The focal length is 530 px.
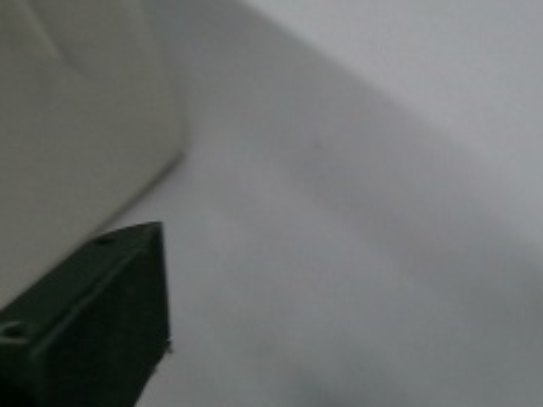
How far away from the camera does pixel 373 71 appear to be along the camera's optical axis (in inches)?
7.63

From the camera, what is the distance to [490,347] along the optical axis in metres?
0.144

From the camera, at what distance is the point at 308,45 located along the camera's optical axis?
204 millimetres

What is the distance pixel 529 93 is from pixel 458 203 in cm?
5.3

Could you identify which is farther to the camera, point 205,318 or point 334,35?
point 334,35

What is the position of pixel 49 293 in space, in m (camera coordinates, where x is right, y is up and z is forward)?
(-0.028, -0.012, 0.072)

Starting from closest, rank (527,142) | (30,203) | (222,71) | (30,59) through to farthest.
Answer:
(30,59) < (30,203) < (527,142) < (222,71)

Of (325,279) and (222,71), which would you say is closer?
(325,279)

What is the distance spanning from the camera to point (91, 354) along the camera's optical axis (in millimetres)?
73

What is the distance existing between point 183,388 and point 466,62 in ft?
0.483

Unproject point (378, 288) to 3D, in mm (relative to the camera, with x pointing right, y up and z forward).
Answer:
(32, -26, 157)

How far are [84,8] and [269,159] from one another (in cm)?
7.7

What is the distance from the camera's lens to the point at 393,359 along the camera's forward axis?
147 mm

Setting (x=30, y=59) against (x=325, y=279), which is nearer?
(x=30, y=59)

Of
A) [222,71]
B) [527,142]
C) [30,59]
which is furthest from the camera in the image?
[222,71]

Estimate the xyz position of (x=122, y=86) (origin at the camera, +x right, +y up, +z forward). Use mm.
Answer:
(-39, 31, 148)

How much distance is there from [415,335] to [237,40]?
5.12 inches

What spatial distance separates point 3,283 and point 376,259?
10.9cm

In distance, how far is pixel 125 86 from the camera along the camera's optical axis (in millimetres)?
149

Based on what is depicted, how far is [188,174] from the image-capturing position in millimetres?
185

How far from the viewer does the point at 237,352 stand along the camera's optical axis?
0.507 feet

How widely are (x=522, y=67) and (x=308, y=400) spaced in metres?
0.139

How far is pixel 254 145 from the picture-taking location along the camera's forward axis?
0.187m
